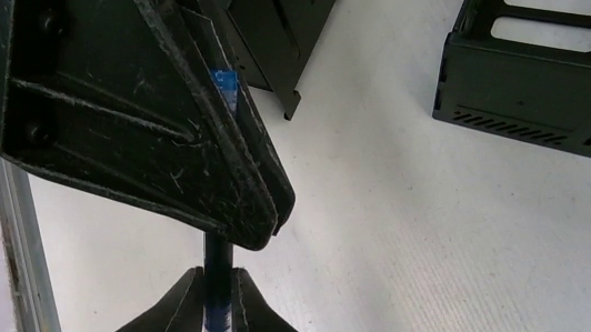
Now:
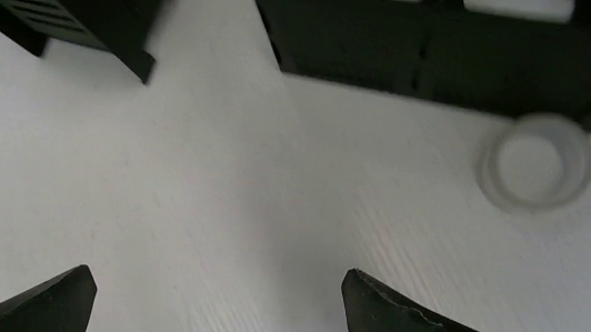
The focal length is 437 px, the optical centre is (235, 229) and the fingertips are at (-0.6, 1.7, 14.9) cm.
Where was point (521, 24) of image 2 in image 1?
out of view
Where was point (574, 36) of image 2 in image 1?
out of view
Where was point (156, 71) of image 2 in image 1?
[300, 109]
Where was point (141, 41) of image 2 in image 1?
[296, 81]
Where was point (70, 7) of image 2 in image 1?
[250, 46]
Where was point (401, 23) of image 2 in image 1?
out of view
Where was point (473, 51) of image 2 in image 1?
out of view
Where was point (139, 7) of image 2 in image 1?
[301, 48]
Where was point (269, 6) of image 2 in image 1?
[456, 57]
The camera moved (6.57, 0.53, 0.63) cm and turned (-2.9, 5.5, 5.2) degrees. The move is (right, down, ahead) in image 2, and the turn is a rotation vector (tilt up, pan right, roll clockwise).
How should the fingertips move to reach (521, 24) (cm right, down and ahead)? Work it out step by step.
Same point in image 1: out of view, so can't triangulate
Estimated depth: about 17.3 cm
Right of the camera: about 11.5 cm
Down from the camera: about -8.2 cm
Offset = (right, down, depth) - fingertips = (11.5, -8.2, 17.3) - (-0.6, 1.7, 14.9) = (12.1, -9.9, 2.4) cm
Is that point where the fingertips would close? no
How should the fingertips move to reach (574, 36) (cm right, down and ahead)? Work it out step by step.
Same point in image 1: out of view, so can't triangulate
Estimated depth: about 16.8 cm
Right of the camera: about 13.2 cm
Down from the camera: about -7.6 cm
Offset = (right, down, depth) - fingertips = (13.2, -7.6, 16.8) - (-0.6, 1.7, 14.9) = (13.8, -9.3, 1.9) cm
Is that point where the fingertips would close? no
